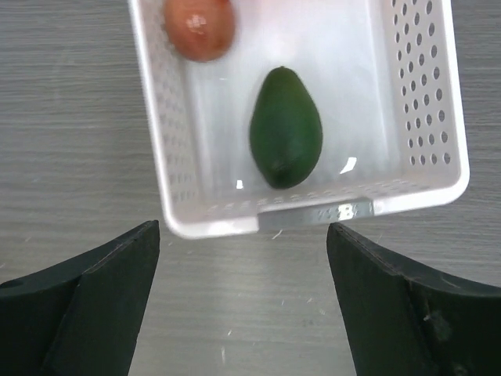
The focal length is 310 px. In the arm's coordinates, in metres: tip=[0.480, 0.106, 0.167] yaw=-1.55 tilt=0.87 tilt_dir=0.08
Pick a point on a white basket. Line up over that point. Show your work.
White basket: pixel (212, 227)
Where the gripper would land: (249, 216)
Error right in the image ≈ -0.026 m
Error up in the image ≈ -0.007 m
Image right, in the arm's axes = (cos(yaw), sin(yaw)) = (cos(-1.55), sin(-1.55)) = (0.021, -1.000)
Image up, in the arm's axes = (-sin(yaw), cos(yaw)) = (1.000, 0.021)
Move = error right × image right + error up × image up = -0.026 × (0.021, -1.000) + (-0.007) × (1.000, 0.021) = (-0.008, 0.026) m
Goal = tip + move = (0.480, 0.106) + (-0.008, 0.026) = (0.472, 0.132) m
Length of the move = √((-0.008)² + 0.026²) = 0.027 m
Lined up already (within 0.02 m)? 0.027 ≥ 0.02, so no
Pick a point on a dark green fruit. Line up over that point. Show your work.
Dark green fruit: pixel (286, 137)
Where the gripper would land: (249, 216)
Error right in the image ≈ 0.026 m
Error up in the image ≈ 0.057 m
Image right, in the arm's axes = (cos(yaw), sin(yaw)) = (cos(-1.55), sin(-1.55)) = (0.021, -1.000)
Image up, in the arm's axes = (-sin(yaw), cos(yaw)) = (1.000, 0.021)
Move = error right × image right + error up × image up = 0.026 × (0.021, -1.000) + 0.057 × (1.000, 0.021) = (0.058, -0.025) m
Goal = tip + move = (0.480, 0.106) + (0.058, -0.025) = (0.538, 0.081) m
Length of the move = √(0.058² + (-0.025)²) = 0.063 m
Lined up already (within 0.02 m)? 0.063 ≥ 0.02, so no
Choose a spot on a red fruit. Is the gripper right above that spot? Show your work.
Red fruit: pixel (200, 27)
Where the gripper would land: (249, 216)
Error right in the image ≈ -0.040 m
Error up in the image ≈ 0.145 m
Image right, in the arm's axes = (cos(yaw), sin(yaw)) = (cos(-1.55), sin(-1.55)) = (0.021, -1.000)
Image up, in the arm's axes = (-sin(yaw), cos(yaw)) = (1.000, 0.021)
Move = error right × image right + error up × image up = -0.040 × (0.021, -1.000) + 0.145 × (1.000, 0.021) = (0.144, 0.043) m
Goal = tip + move = (0.480, 0.106) + (0.144, 0.043) = (0.624, 0.149) m
Length of the move = √(0.144² + 0.043²) = 0.150 m
Lined up (within 0.02 m)? 0.150 ≥ 0.02, so no
